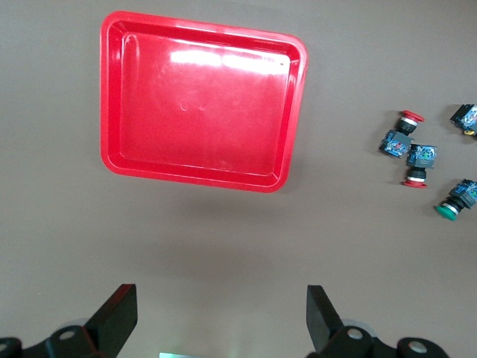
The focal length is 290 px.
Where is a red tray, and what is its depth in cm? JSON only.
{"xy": [112, 97], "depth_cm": 48.7}
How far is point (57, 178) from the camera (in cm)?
54.3
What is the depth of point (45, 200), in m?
0.555
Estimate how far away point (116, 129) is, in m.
0.512
